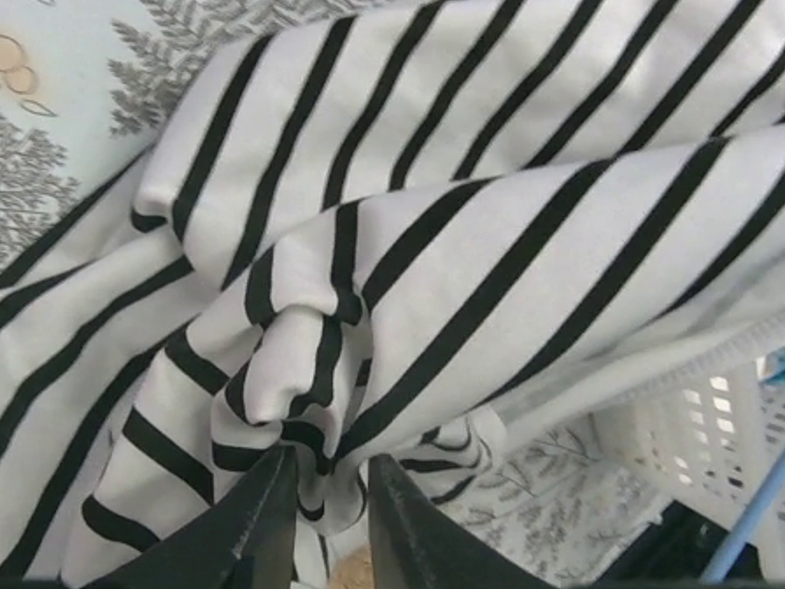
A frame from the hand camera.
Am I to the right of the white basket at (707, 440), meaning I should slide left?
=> Nope.
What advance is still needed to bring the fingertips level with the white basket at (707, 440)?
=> About 8.4 cm.
